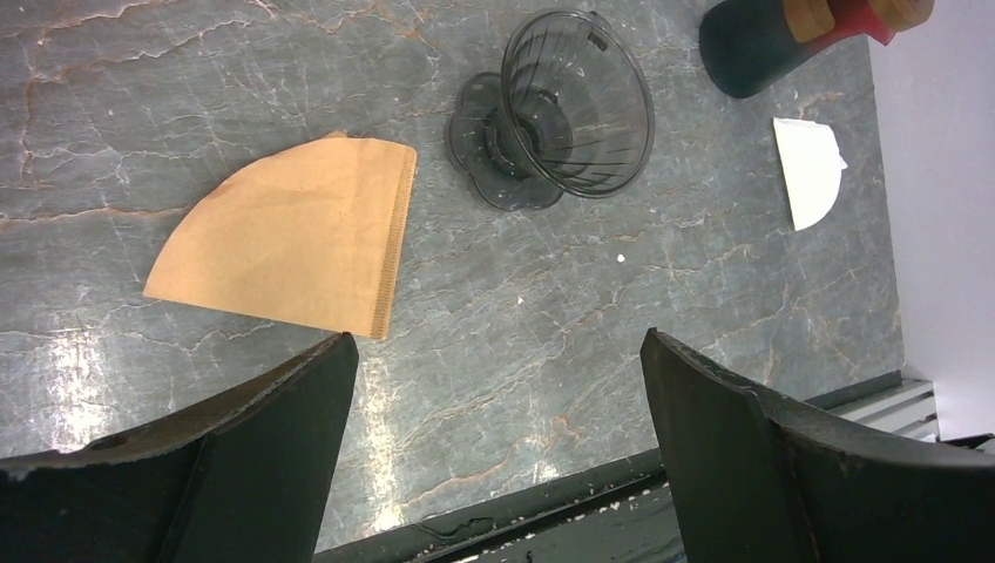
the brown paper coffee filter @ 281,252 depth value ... 26.3 cm
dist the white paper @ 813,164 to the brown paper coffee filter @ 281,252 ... 53.3 cm
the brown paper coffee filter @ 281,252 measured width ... 10.5 cm
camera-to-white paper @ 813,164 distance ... 53.5 cm
